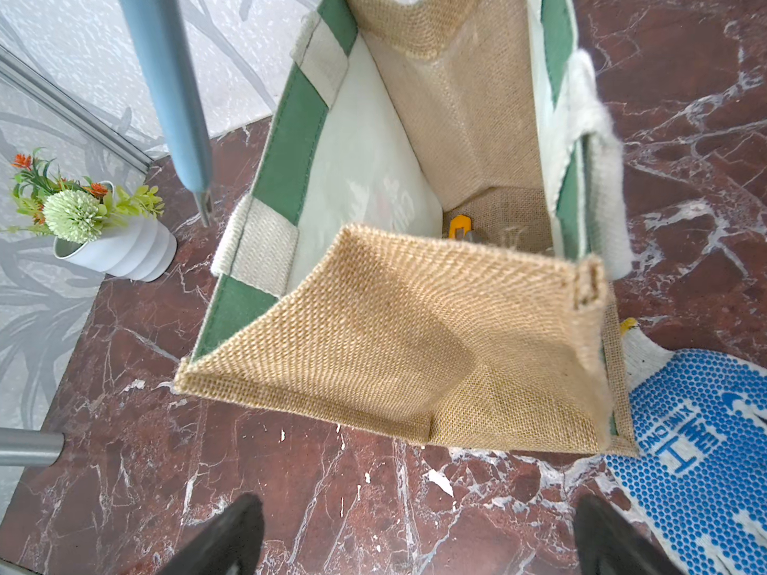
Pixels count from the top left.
In a straight line, how far is the blue-dotted white glove located at 749,511 from the fingertips? (Unit: cm) Tell me briefly.
The gap is 26.5 cm.
